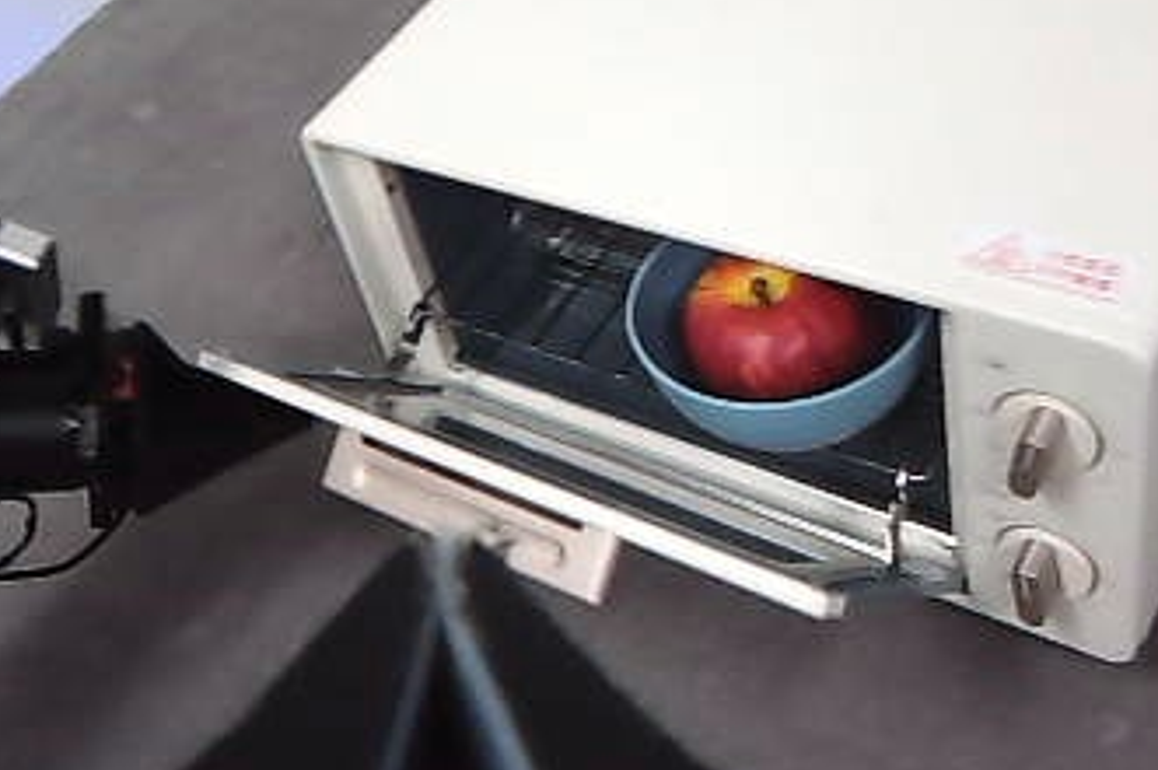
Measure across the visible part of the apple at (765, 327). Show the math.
Real span ≈ 7.6 cm
Edge pixels: (683, 327), (876, 327)
Apparent span = 876 - 683 = 193 px
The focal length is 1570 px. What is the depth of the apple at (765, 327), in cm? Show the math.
Distance = focal length * real span / apparent span = 1570 * 7.6 / 193 = 61.8 cm
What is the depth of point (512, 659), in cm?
10.5
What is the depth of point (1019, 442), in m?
0.529
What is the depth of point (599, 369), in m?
0.723
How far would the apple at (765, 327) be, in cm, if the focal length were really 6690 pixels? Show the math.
Distance = focal length * real span / apparent span = 6690 * 7.6 / 193 = 263.4 cm
